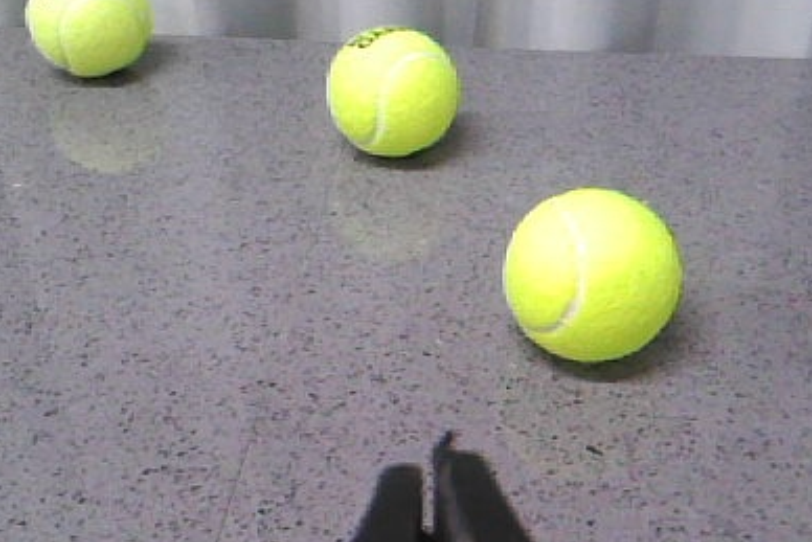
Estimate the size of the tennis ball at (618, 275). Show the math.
Actual size ≈ 6.5 cm
Endpoints: (505, 275), (681, 275)
Apparent size = 681 − 505 = 176 px
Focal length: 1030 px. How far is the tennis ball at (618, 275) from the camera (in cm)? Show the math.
Depth = focal length × actual size ÷ apparent size = 1030 × 6.5 ÷ 176 = 38.0 cm
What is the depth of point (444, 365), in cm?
40.1
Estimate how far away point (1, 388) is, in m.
0.389
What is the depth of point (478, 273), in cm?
45.6
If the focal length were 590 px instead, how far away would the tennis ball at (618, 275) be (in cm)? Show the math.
Depth = focal length × actual size ÷ apparent size = 590 × 6.5 ÷ 176 = 21.8 cm
